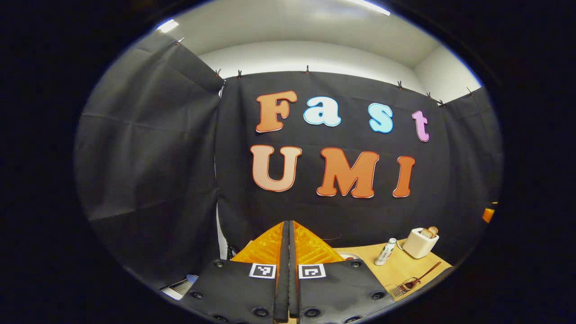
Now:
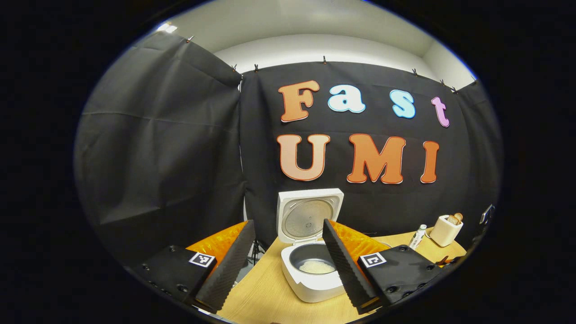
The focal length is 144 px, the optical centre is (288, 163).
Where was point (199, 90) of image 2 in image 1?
[180, 95]
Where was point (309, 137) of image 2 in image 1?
[282, 149]
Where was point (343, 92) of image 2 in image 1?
[320, 104]
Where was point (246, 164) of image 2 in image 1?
[219, 171]
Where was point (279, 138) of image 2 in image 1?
[252, 148]
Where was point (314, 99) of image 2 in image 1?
[290, 110]
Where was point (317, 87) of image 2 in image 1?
[294, 98]
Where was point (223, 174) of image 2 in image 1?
[196, 181]
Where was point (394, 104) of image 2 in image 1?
[371, 118]
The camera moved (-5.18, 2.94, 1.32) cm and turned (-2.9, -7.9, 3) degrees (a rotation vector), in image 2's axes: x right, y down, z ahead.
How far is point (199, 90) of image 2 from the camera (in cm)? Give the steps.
Same point in image 1: (180, 95)
Lens distortion: too large to triangulate
Depth: about 58.0 cm
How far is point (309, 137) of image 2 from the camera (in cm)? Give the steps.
Same point in image 1: (282, 149)
Lens distortion: small
With the camera's turn undone = (282, 149) rotated by (2.9, 7.9, -3) degrees = (301, 141)
Disparity in x = 301 - 309 = -8 px, too small to triangulate
Depth: about 78.7 cm
